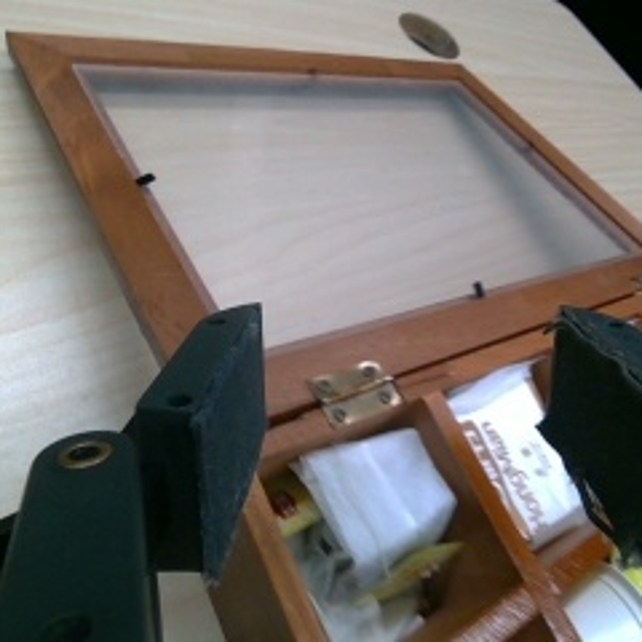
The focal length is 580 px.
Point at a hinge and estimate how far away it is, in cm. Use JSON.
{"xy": [354, 391], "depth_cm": 16.1}
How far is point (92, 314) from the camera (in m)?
0.19
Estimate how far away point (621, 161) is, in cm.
44.2
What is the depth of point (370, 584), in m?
0.14
